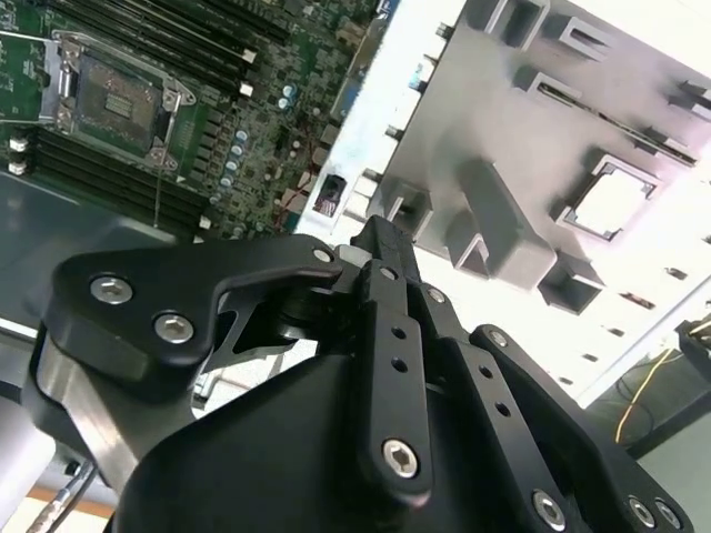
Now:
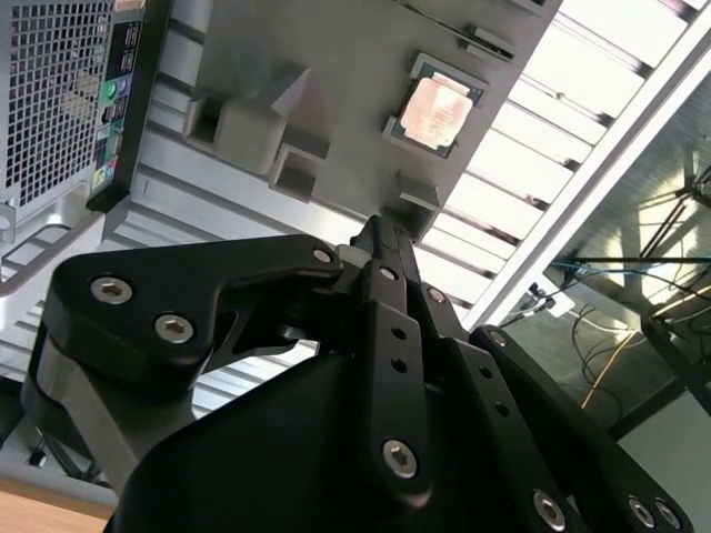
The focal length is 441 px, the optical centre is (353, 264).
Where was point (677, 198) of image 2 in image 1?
out of view
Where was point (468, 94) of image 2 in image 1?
[642, 189]
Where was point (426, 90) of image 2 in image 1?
[603, 185]
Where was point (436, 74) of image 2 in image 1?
[616, 172]
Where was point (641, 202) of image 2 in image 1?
hidden
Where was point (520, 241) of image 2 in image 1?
[654, 305]
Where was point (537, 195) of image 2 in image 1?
[675, 267]
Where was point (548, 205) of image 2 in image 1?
[685, 275]
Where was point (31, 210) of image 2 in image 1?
hidden
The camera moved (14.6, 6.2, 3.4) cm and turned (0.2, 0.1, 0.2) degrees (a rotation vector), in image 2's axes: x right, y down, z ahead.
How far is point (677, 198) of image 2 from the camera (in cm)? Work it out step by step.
In image 1: out of view, so can't triangulate
Depth ≈ 123.1 cm
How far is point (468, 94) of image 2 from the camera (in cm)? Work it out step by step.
In image 1: (642, 189)
Lens distortion: small
Without the rotation = (642, 189) rotated by (-0.2, -0.1, -0.2) degrees = (640, 190)
Shift in x = 640 - 468 = 172 px
Pixels from centre = 640 - 353 = 287 px
Depth = (focal length × move right - pixels from centre × move ahead) / shift = (441 × 14.6 - 287 × 3.4) / 172 = (6438.6 - 975.8) / 172 = 5462.8 / 172 = 31.8 cm
